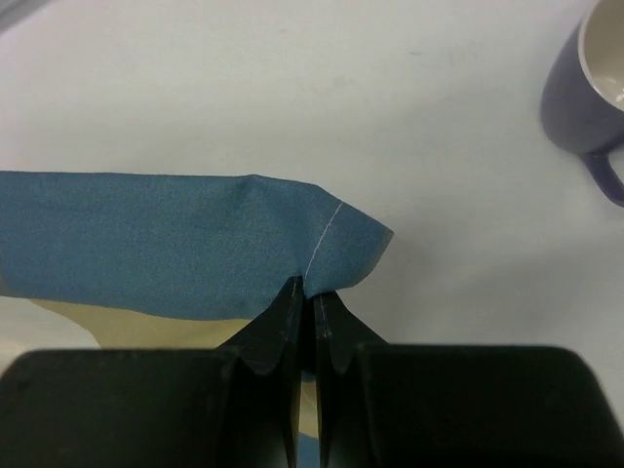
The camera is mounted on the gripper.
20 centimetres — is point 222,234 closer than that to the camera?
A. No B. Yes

B.

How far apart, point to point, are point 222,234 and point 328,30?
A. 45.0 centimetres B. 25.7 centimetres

B.

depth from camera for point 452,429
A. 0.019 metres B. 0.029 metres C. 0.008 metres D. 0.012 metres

B.

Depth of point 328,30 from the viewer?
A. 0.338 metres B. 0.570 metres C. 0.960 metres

A.

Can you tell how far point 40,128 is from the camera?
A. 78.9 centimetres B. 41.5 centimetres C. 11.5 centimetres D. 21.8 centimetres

B.

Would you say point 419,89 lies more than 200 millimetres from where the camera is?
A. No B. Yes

B.

